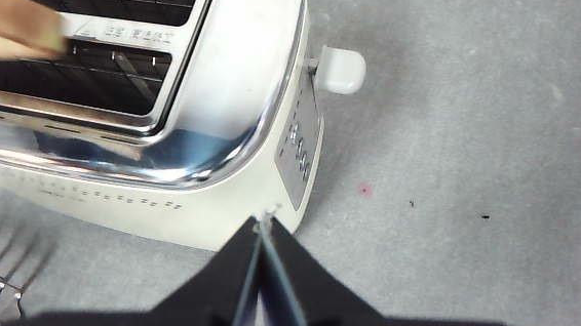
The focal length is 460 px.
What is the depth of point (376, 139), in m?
0.393
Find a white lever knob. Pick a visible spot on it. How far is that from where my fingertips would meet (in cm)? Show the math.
Where the fingertips would meet: pixel (269, 225), depth: about 13.4 cm
White lever knob: pixel (342, 68), depth: about 27.0 cm
Forward = object depth - fingertip depth = 27.0 - 13.4 = 13.6 cm
Right of the fingertips: about 4.3 cm
Down from the fingertips: about -6.6 cm
Distance = sqrt(forward^2 + right^2 + down^2) = sqrt(13.6^2 + 4.3^2 + (-6.6)^2) = 15.7 cm
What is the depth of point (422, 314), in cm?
33.2
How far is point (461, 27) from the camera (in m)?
0.425
